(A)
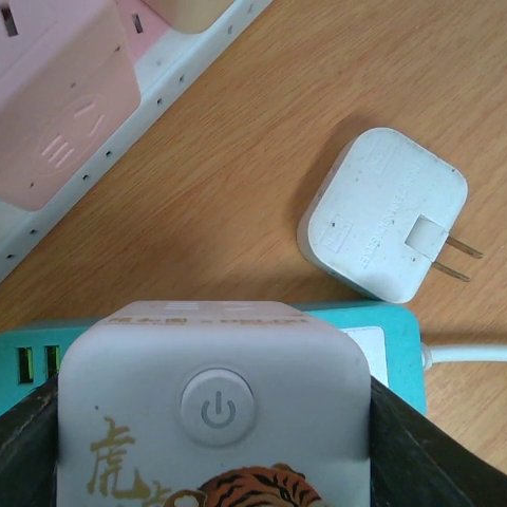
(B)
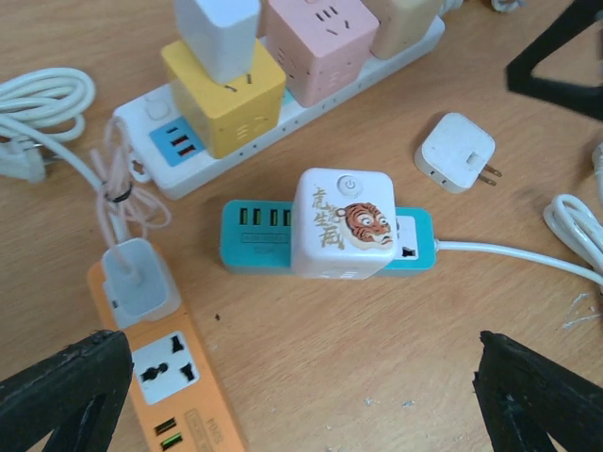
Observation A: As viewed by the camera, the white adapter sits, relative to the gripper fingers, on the right.
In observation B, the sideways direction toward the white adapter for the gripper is right.
